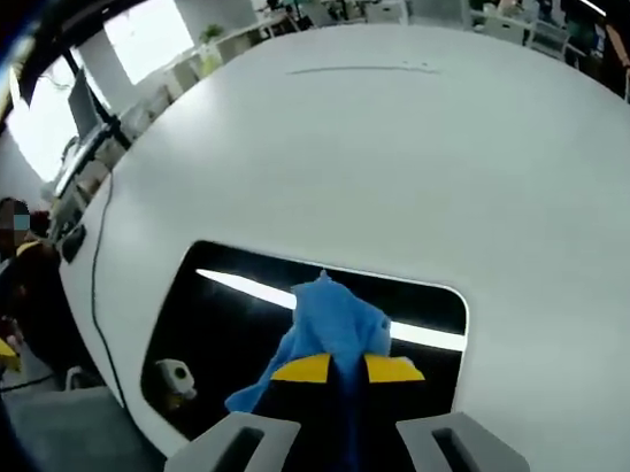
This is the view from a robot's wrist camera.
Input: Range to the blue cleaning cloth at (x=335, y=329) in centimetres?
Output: 10.7
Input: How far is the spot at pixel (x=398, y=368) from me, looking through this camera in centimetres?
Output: 8.6
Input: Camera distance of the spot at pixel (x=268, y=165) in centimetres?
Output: 24.0
